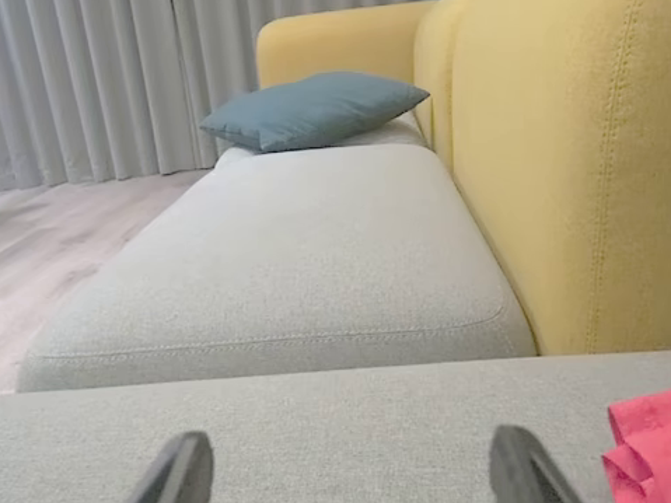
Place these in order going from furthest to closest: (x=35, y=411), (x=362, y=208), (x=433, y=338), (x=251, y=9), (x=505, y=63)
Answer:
1. (x=251, y=9)
2. (x=362, y=208)
3. (x=505, y=63)
4. (x=433, y=338)
5. (x=35, y=411)

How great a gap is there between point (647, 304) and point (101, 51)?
12.139ft

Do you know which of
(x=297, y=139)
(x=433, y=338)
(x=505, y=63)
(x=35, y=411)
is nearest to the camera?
(x=35, y=411)

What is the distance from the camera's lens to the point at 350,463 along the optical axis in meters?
0.374

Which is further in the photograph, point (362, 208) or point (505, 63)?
point (362, 208)

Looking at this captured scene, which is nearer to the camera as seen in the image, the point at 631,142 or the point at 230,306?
the point at 631,142

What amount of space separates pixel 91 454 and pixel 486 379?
0.879 ft

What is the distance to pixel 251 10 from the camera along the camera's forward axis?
3760 millimetres

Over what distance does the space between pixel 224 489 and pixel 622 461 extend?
0.668 ft

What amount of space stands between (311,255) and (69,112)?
346.6cm

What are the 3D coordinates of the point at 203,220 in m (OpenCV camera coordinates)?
(-0.198, -0.043, 1.071)

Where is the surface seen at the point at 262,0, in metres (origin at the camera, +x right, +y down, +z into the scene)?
(-0.361, -1.219, 3.749)

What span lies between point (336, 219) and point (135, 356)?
39.3 centimetres

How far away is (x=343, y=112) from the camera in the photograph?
5.966 feet

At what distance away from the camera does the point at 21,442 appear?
17.70 inches

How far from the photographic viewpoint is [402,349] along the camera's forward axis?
2.246 feet

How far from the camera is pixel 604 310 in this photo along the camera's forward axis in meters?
0.624

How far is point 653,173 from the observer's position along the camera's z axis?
0.577m

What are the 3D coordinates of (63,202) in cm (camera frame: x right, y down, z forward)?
(-132.1, -22.8, 348.3)

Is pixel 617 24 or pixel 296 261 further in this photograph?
pixel 296 261

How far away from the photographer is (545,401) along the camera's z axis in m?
0.431

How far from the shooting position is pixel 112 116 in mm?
3914

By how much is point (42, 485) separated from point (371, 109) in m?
1.557
